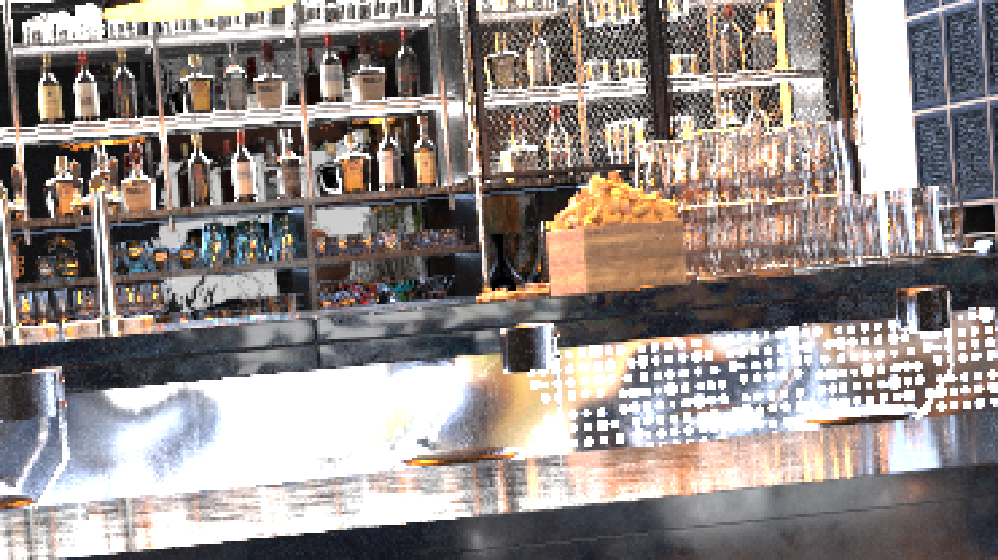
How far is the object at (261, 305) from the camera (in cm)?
951.9
